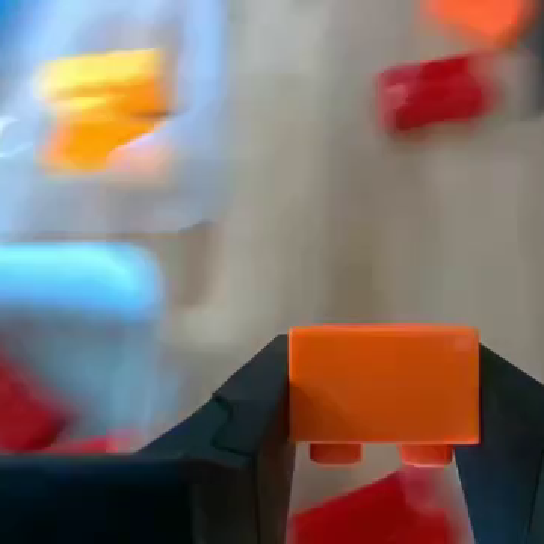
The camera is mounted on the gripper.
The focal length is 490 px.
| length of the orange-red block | 1.2in |
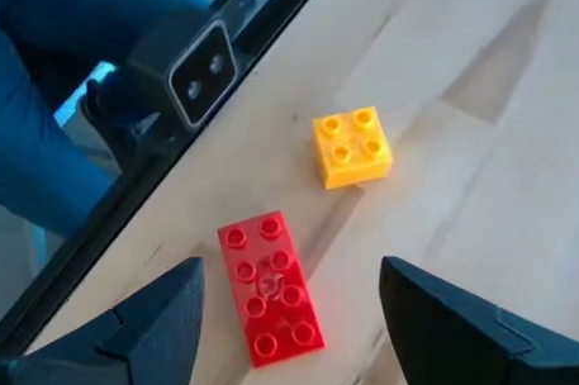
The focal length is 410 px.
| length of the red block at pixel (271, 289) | 2.5in |
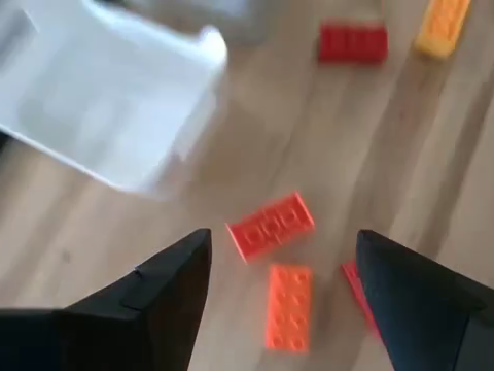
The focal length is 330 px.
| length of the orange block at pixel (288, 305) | 2.5in |
